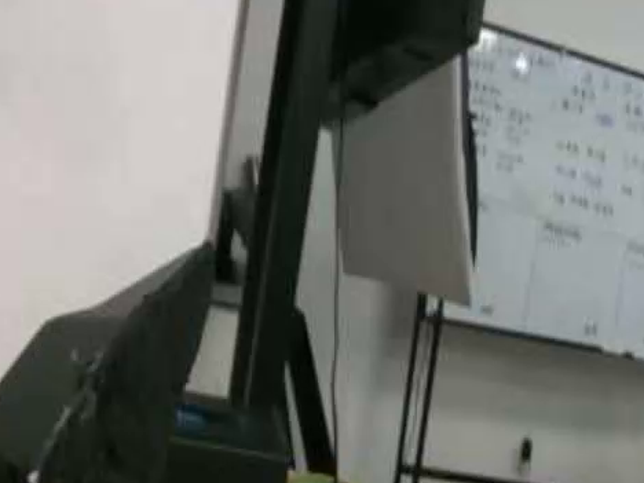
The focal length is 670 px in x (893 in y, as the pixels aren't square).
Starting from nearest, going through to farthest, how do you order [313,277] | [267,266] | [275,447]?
[275,447] → [267,266] → [313,277]

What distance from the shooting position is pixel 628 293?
9.423 feet

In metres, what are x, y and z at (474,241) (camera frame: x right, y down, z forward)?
(0.421, 0.000, 1.819)

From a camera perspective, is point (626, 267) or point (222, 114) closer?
point (222, 114)

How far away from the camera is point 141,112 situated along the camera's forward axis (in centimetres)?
70.5

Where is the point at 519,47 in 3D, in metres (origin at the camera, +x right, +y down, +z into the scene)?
(0.821, -0.605, 2.733)

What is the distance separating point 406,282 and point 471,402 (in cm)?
121.5

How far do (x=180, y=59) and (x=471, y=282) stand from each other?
121.6 cm

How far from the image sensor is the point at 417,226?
72.31 inches

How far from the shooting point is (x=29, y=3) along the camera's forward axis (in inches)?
27.08

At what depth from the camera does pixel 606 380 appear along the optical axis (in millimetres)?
3027

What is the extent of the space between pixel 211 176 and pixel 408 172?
115.0cm

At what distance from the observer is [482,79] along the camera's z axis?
8.931 feet

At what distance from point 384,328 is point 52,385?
9.278ft

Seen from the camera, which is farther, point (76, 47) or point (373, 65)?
point (373, 65)

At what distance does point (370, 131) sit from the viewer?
1854 millimetres

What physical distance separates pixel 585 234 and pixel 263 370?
2.338m

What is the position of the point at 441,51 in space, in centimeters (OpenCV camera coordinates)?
(13.0, -15.4, 72.5)

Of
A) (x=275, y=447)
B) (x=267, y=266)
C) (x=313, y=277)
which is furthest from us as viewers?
(x=313, y=277)

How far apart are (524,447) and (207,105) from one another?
8.683 feet

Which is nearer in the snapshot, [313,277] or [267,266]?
[267,266]

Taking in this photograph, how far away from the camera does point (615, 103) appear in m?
2.798

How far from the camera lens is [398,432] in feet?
9.542
